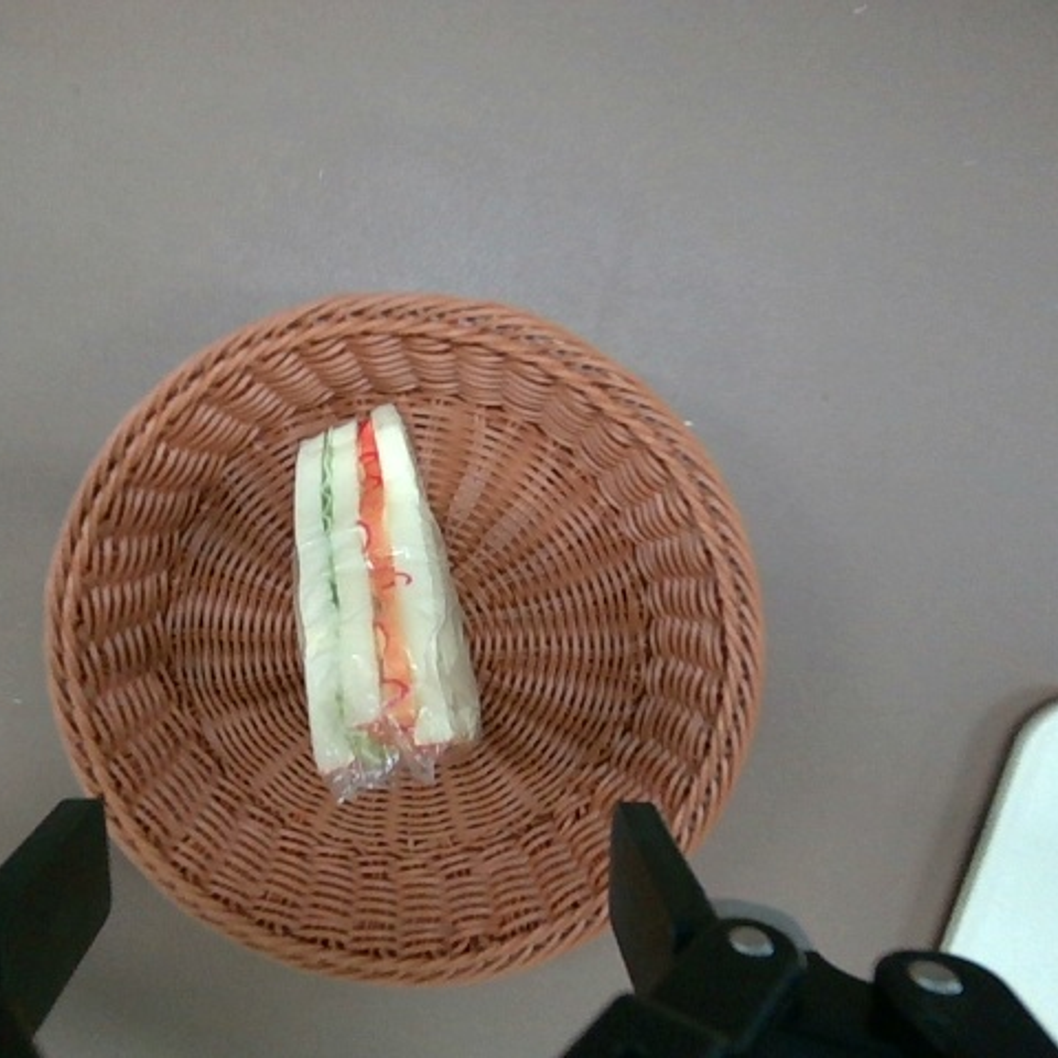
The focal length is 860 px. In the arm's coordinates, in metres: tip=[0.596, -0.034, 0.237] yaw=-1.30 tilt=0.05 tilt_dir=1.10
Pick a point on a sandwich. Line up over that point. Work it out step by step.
Sandwich: pixel (375, 607)
Where the gripper would land: (403, 648)
Gap right in the picture: about -0.009 m
Gap up in the picture: about 0.012 m
Picture right, in the arm's axes = (cos(yaw), sin(yaw)) = (cos(-1.30), sin(-1.30)) = (0.267, -0.964)
Picture up, in the arm's axes = (-sin(yaw), cos(yaw)) = (0.964, 0.267)
Move = gap right * picture right + gap up * picture up = -0.009 * (0.267, -0.964) + 0.012 * (0.964, 0.267) = (0.009, 0.012) m
Target = tip + move = (0.596, -0.034) + (0.009, 0.012) = (0.605, -0.022) m
Length of the move = sqrt(0.009^2 + 0.012^2) = 0.015 m
Lined up already (within 0.02 m)? 0.015 < 0.02, so yes
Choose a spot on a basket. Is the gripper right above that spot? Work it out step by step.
Basket: pixel (600, 664)
Where the gripper would land: (403, 648)
Gap right in the picture: about 0.084 m
Gap up in the picture: about -0.035 m
Picture right, in the arm's axes = (cos(yaw), sin(yaw)) = (cos(-1.30), sin(-1.30)) = (0.267, -0.964)
Picture up, in the arm's axes = (-sin(yaw), cos(yaw)) = (0.964, 0.267)
Move = gap right * picture right + gap up * picture up = 0.084 * (0.267, -0.964) + (-0.035) * (0.964, 0.267) = (-0.011, -0.090) m
Target = tip + move = (0.596, -0.034) + (-0.011, -0.090) = (0.585, -0.124) m
Length of the move = sqrt((-0.011)^2 + (-0.090)^2) = 0.091 m
Lined up (within 0.02 m)? 0.091 >= 0.02, so no
